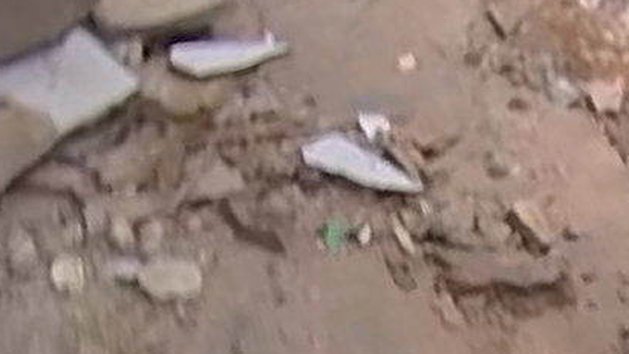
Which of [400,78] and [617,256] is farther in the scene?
[400,78]

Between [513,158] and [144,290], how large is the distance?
28.3 centimetres

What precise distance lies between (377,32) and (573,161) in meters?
0.216

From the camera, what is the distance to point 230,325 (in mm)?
719

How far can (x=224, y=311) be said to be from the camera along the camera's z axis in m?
0.729

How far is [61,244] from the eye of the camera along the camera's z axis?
777mm

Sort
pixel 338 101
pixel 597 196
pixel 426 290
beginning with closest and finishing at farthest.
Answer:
1. pixel 426 290
2. pixel 597 196
3. pixel 338 101

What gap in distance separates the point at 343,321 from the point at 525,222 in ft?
0.473

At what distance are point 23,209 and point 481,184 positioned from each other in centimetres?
32.0

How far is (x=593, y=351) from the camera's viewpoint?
2.280ft

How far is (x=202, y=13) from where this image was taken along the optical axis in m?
0.932

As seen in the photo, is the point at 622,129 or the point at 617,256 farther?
the point at 622,129

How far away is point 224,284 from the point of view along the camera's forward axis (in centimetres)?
74.8

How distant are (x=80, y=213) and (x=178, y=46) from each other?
6.26 inches

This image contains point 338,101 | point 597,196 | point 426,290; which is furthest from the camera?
point 338,101

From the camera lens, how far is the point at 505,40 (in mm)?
964

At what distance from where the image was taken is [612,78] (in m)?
0.916

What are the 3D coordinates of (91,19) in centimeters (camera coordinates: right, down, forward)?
(-17.9, -12.6, 92.3)

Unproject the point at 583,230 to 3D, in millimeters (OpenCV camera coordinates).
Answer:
(181, 36, 777)

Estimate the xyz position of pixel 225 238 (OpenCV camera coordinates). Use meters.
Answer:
(-0.060, 0.041, 0.776)

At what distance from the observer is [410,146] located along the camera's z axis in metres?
0.827

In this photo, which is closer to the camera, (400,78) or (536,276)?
(536,276)

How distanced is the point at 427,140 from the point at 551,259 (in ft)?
0.466
